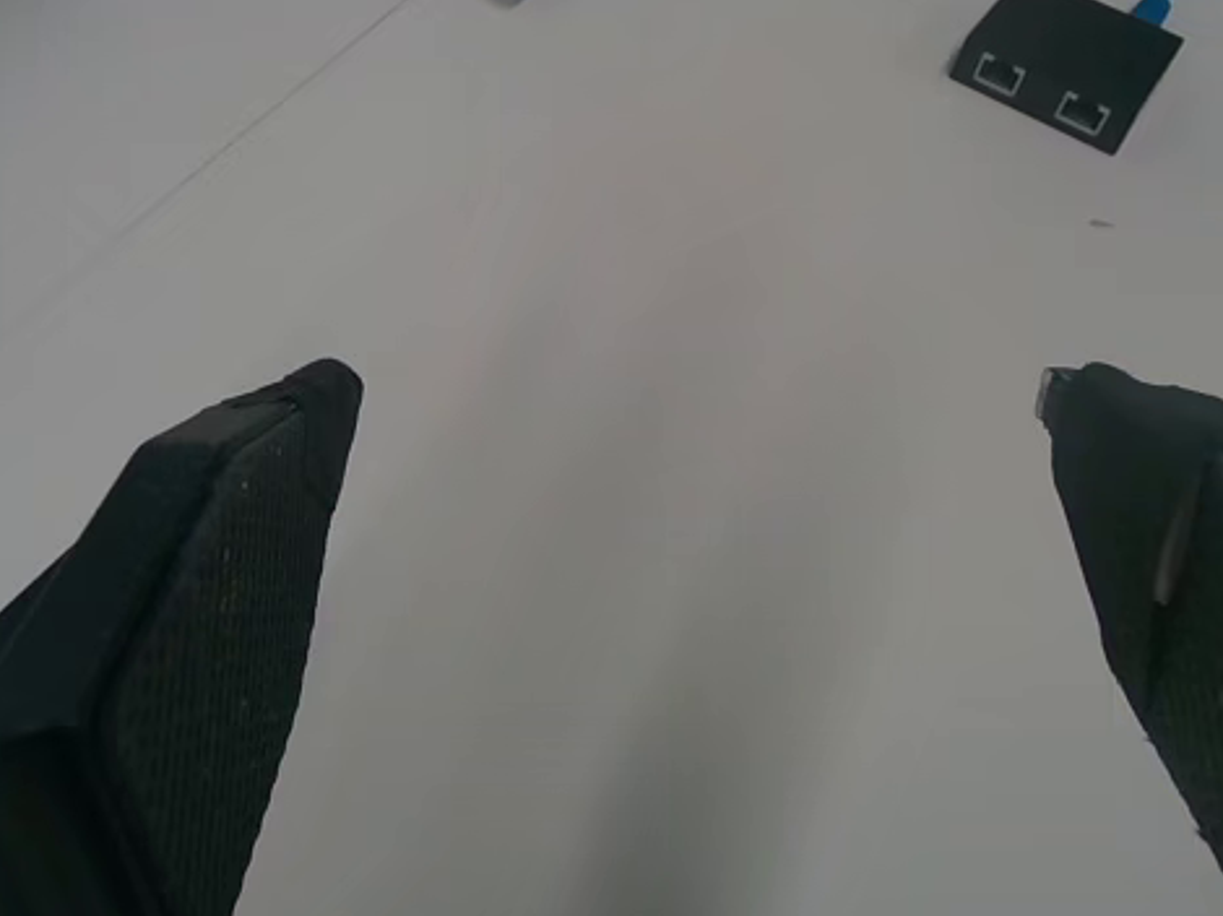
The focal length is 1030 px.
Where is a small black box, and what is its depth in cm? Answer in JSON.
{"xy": [1060, 55], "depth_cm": 29.4}
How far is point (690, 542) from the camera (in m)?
0.21
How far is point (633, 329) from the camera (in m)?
0.25
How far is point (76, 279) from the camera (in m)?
0.26
